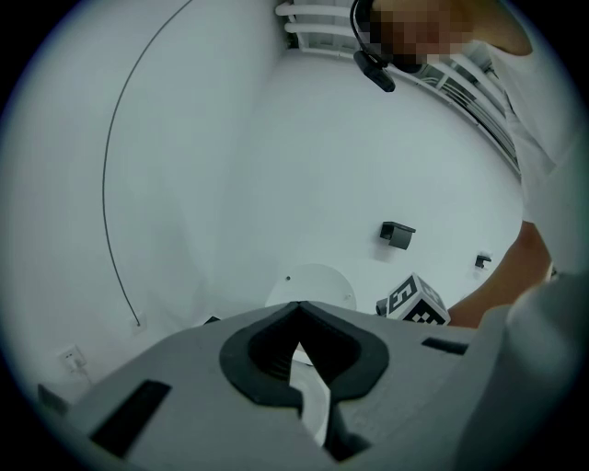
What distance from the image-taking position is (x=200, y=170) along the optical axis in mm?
608

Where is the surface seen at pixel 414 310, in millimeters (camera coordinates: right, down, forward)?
(141, 91, 122)

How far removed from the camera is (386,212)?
2.571ft

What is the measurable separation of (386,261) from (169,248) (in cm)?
123.3

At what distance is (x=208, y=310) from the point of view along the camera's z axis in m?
0.907

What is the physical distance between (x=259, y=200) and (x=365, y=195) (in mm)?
669

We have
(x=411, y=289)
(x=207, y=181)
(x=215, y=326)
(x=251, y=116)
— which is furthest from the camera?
(x=251, y=116)

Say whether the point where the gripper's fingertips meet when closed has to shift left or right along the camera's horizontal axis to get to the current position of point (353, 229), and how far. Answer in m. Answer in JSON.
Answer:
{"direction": "right", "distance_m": 0.349}

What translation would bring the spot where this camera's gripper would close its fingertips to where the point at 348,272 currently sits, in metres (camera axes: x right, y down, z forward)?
(0.326, 0.195, 0.724)

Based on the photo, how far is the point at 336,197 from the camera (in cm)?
81.3

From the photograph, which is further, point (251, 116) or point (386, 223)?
point (251, 116)

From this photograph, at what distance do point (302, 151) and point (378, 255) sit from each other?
0.830 m

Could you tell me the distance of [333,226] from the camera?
0.826 meters

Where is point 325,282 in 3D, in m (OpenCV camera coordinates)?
(0.120, 0.200, 0.540)

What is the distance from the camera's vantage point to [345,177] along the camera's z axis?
79.8 centimetres

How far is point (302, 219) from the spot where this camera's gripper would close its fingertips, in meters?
0.748

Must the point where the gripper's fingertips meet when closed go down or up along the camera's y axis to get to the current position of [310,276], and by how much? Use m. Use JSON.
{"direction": "down", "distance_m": 0.122}

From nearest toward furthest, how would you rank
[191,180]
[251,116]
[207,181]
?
[191,180], [207,181], [251,116]

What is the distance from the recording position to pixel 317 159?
2.654 feet

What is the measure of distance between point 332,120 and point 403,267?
1118 millimetres

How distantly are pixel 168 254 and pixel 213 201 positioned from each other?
0.415 m

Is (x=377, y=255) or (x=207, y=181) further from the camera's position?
(x=377, y=255)

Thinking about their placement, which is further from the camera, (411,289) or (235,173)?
(235,173)

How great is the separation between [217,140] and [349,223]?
0.925 meters

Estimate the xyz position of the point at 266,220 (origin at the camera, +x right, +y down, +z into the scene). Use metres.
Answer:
(-0.187, -0.086, 0.867)

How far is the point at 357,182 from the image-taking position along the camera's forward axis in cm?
79.2

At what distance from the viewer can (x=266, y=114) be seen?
822 millimetres
